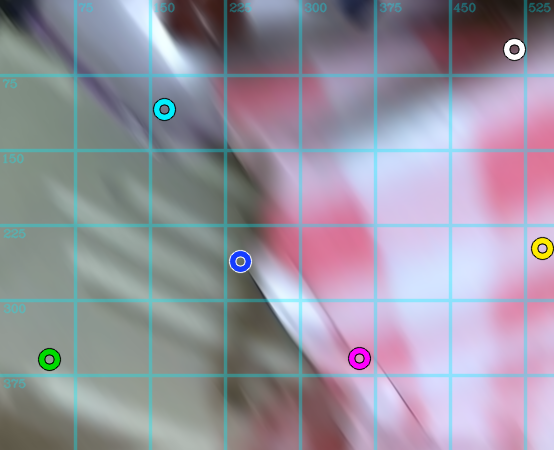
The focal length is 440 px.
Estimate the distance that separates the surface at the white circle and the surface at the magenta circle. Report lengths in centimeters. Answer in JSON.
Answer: {"result_cm": 19.6}
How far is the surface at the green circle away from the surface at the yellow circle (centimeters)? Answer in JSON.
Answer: {"result_cm": 42.2}
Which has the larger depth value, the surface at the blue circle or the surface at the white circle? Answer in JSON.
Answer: {"result": "surface at the blue circle"}
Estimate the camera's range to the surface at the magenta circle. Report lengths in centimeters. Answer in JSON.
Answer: {"result_cm": 26.9}
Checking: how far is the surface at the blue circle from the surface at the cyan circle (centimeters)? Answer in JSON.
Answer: {"result_cm": 37.7}
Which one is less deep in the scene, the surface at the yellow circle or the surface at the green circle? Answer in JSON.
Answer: {"result": "surface at the yellow circle"}
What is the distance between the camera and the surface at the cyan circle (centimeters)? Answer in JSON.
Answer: {"result_cm": 33.5}
